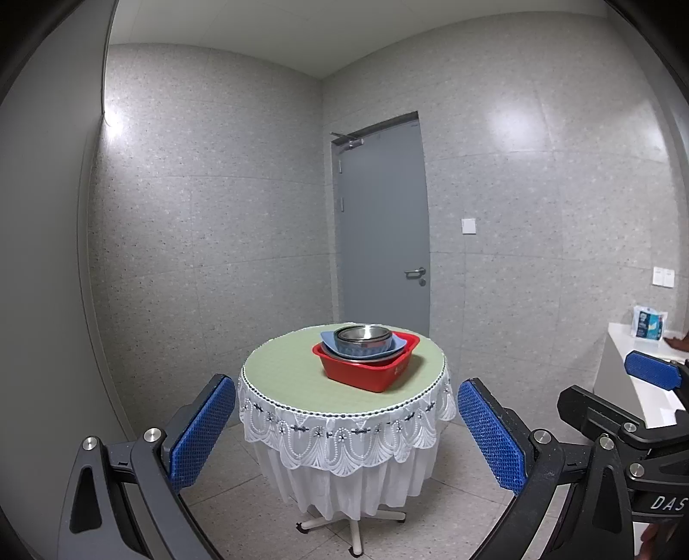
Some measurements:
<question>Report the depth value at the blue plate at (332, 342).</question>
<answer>75.3 cm</answer>
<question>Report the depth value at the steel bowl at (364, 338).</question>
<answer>73.3 cm</answer>
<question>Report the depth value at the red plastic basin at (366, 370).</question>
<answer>62.6 cm</answer>
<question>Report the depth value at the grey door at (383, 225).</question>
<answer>207.9 cm</answer>
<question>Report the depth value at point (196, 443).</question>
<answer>6.9 cm</answer>
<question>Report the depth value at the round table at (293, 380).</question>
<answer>73.4 cm</answer>
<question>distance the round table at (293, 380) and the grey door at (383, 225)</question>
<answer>163.7 cm</answer>
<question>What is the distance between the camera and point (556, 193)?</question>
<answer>111.8 cm</answer>
